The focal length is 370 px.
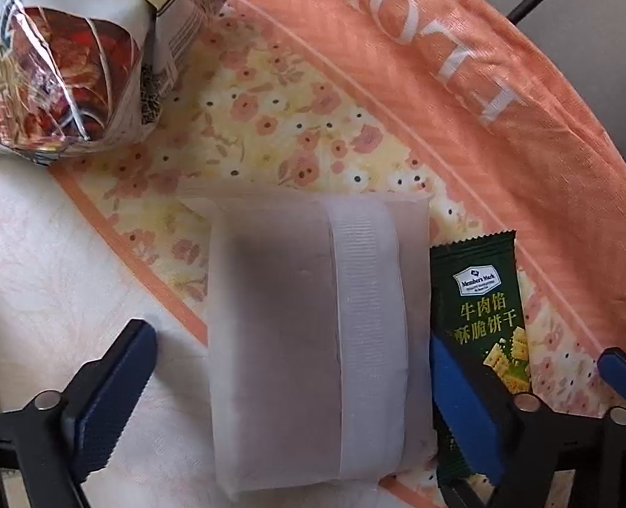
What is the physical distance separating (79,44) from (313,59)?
94mm

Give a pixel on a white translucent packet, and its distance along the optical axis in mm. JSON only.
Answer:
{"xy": [313, 340], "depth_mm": 94}

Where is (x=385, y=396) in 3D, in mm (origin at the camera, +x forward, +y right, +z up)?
(95, 20, -39)

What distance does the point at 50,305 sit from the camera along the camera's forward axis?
103mm

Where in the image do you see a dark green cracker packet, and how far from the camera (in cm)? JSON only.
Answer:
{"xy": [488, 316], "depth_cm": 12.0}

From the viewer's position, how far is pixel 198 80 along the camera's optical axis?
0.409 feet

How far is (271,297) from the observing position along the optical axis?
9.5cm

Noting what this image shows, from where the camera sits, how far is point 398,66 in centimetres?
12.7

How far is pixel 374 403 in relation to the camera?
0.308 ft

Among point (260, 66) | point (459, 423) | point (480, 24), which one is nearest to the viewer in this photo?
point (459, 423)

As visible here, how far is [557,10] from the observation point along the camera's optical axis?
0.361 m

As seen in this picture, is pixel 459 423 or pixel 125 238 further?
pixel 125 238

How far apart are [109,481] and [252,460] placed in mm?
52

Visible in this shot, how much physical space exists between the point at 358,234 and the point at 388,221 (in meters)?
0.010

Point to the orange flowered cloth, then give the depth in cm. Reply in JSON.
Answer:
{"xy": [470, 58], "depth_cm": 10.7}

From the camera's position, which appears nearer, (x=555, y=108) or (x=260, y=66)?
(x=555, y=108)

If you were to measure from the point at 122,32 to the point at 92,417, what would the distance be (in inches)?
3.46

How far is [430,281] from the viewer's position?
0.108 metres

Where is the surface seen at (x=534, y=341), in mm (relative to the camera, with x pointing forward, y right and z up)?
(123, 86, -35)

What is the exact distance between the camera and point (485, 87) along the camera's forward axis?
10.8cm
